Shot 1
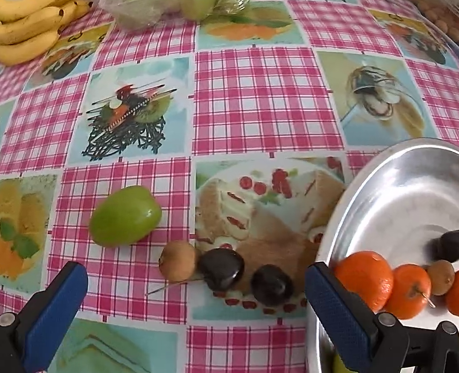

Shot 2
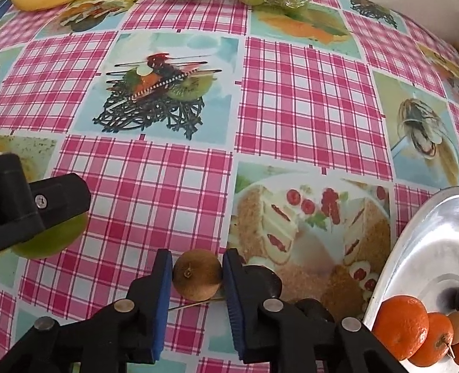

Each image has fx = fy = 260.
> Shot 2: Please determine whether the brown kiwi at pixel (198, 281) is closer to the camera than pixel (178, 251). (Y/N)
Y.
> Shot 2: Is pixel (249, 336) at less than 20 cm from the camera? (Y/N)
Y.
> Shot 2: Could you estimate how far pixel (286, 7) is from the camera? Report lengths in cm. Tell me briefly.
The distance between the lens and pixel (286, 7) is 22.9 cm.
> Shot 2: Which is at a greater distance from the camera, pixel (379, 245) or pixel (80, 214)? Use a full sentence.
In terms of distance to the camera, between pixel (379, 245) and pixel (80, 214) the larger belongs to pixel (379, 245).
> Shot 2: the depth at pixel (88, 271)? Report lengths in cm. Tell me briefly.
Measured from the camera, pixel (88, 271) is 13.2 cm away.
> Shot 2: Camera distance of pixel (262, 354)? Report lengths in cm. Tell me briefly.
The camera's distance to pixel (262, 354) comes out to 6.6 cm.
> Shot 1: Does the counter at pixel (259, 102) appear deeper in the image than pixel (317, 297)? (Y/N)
Y.
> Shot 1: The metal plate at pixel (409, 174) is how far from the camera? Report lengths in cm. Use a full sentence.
Relative to the camera, the metal plate at pixel (409, 174) sits at a depth of 17.2 cm.
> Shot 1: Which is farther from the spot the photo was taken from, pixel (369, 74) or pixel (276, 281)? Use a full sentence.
Between pixel (276, 281) and pixel (369, 74), the one that lies farther from the camera is pixel (369, 74).
